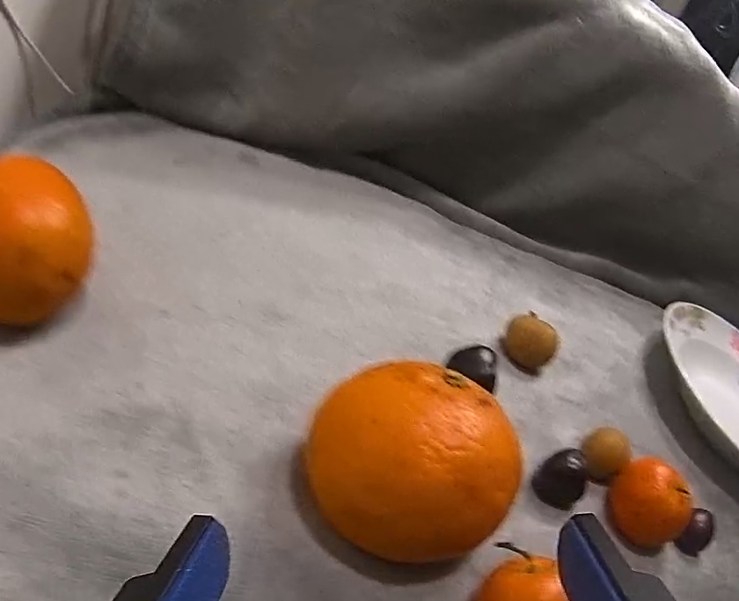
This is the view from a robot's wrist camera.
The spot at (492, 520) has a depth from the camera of 15 cm.
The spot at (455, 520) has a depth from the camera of 14 cm.
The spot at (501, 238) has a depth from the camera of 39 cm.
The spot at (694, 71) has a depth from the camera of 31 cm.
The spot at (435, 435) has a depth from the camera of 15 cm.
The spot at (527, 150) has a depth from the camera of 37 cm.
